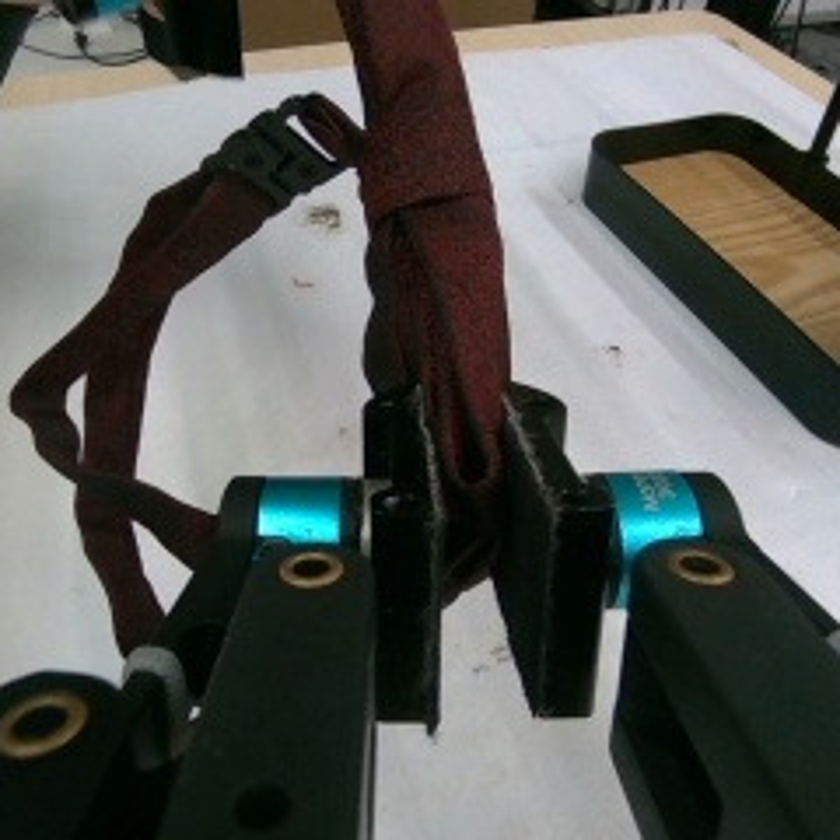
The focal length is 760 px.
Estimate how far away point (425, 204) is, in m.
0.097
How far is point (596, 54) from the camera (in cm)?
52.6
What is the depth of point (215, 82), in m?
0.483
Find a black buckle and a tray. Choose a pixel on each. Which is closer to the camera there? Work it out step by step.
Black buckle: at (267, 152), depth ≈ 11.3 cm
Tray: at (726, 204), depth ≈ 37.4 cm
Depths: 11.3 < 37.4
Closer to the camera: black buckle
